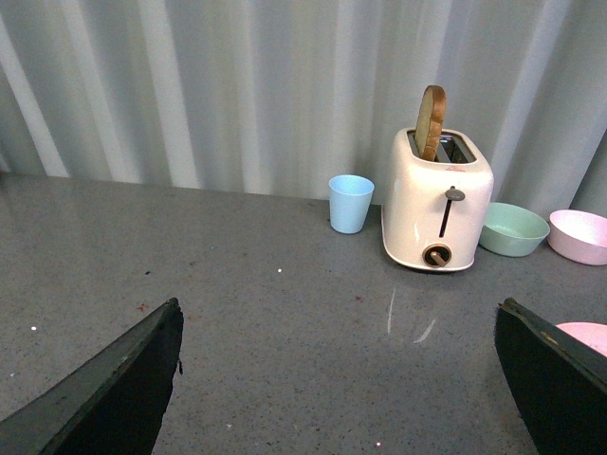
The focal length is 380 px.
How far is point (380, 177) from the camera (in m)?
0.74
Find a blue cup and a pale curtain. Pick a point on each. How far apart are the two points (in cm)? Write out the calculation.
Blue cup: pixel (350, 203), depth ≈ 61.8 cm
Pale curtain: pixel (237, 85), depth ≈ 66.6 cm
Difference across the image ≈ 28.6 cm
Depth difference = 66.6 - 61.8 = 4.8 cm
Total distance = sqrt(difference across the image^2 + depth difference^2) = sqrt(28.6^2 + 4.8^2) = 29.0 cm
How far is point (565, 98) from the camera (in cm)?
62.2
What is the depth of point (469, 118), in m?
0.68
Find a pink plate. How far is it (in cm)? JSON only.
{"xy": [586, 334], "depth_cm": 43.7}
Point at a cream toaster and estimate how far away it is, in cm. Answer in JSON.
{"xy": [438, 204], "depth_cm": 49.7}
